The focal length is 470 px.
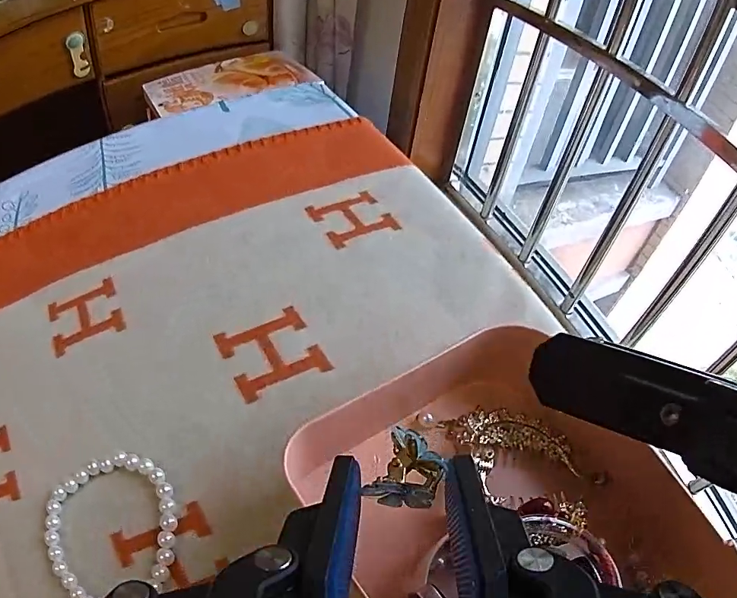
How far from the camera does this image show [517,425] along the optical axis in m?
0.21

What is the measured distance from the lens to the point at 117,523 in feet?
0.54

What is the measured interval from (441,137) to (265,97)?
49.5 cm

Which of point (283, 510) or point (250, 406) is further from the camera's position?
point (250, 406)

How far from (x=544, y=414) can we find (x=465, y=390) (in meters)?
0.04

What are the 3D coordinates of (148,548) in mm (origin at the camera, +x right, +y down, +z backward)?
(-95, 102, -161)

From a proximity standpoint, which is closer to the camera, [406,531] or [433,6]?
[406,531]

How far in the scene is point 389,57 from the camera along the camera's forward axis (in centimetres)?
77.2

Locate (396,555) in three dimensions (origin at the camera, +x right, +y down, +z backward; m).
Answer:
(0.010, 0.103, -0.168)

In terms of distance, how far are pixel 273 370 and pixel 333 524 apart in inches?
5.57

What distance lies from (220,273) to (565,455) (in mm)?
207

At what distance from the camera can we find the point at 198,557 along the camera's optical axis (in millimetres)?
162

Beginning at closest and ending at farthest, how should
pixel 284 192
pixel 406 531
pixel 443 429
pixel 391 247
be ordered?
pixel 406 531
pixel 443 429
pixel 391 247
pixel 284 192

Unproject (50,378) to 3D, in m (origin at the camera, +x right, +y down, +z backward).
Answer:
(-0.171, 0.037, -0.206)

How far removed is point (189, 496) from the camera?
179 mm

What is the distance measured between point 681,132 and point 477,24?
0.38 m

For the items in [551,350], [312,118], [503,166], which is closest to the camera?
[551,350]

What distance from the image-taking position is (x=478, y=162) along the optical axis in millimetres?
851

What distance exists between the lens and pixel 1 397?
19.5cm

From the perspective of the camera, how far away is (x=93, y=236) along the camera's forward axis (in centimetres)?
27.3

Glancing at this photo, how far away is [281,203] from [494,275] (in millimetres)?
143

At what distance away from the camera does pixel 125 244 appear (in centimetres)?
27.0

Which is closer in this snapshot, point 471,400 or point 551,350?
point 551,350
